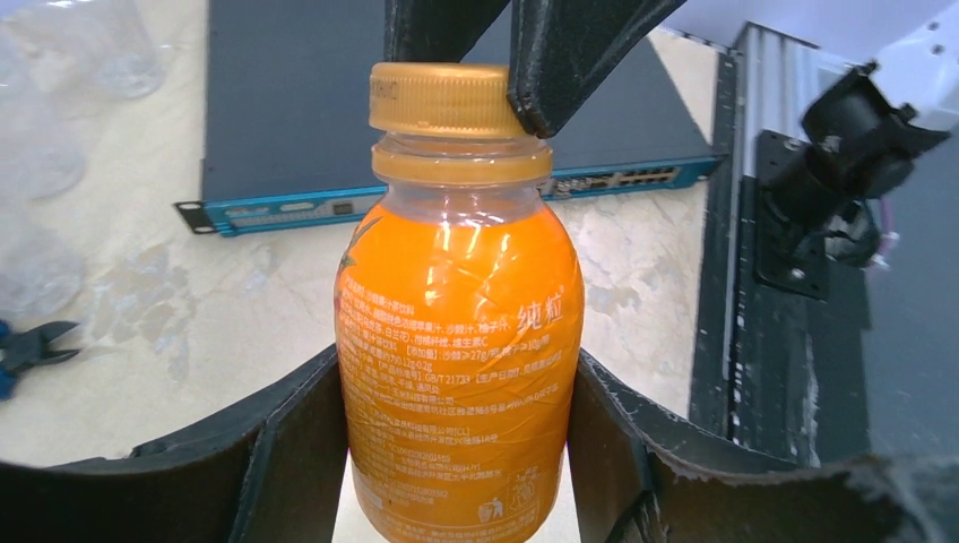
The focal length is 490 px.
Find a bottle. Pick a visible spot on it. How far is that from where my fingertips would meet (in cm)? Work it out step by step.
Where the fingertips would meet: pixel (461, 354), depth ~ 14.8 cm
Bottle: pixel (457, 296), depth ~ 9.7 cm
Ahead = object depth - fingertip depth = 9.7 - 14.8 = -5.1 cm
Right of the fingertips ~ 0.2 cm
Down from the fingertips ~ -2.0 cm
Total distance = sqrt(ahead**2 + right**2 + down**2) = sqrt((-5.1)**2 + 0.2**2 + (-2.0)**2) = 5.5 cm
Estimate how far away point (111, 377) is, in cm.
33.1
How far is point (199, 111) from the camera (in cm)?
44.5
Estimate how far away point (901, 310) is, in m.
0.455
